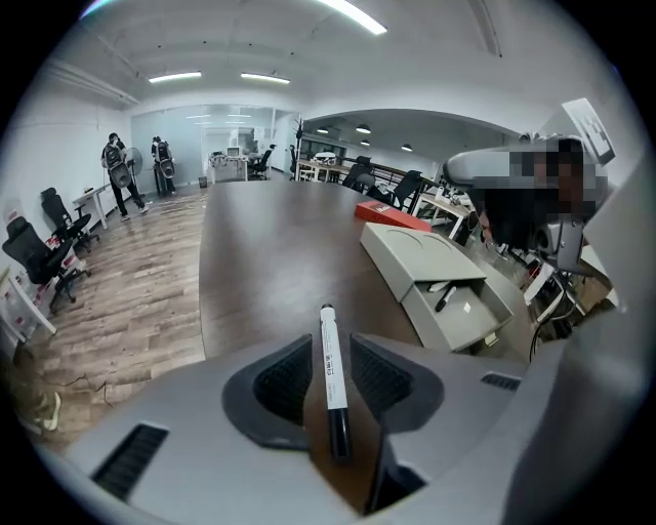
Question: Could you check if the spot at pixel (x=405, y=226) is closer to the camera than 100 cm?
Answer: yes

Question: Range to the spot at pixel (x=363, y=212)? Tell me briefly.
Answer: It's about 47.9 cm away.

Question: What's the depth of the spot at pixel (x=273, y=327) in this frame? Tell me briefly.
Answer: Depth: 15.6 cm.

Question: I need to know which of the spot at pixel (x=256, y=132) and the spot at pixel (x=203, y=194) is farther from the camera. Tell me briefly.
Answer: The spot at pixel (x=256, y=132) is more distant.

